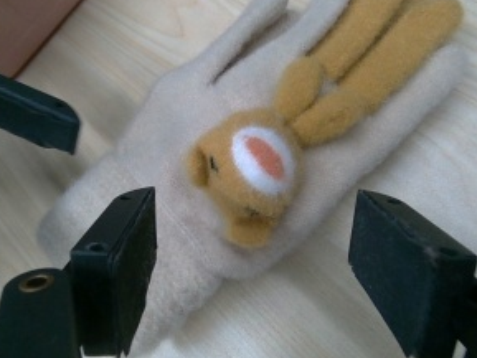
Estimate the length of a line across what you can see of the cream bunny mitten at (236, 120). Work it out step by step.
Real size: about 9.1 cm
Opposite edges: (182, 66), (328, 211)
Apparent size = sqrt((328 - 182)^2 + (211 - 66)^2) = 206 px
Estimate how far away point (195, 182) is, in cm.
13.3
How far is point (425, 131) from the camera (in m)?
0.15
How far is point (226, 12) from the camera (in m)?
0.21
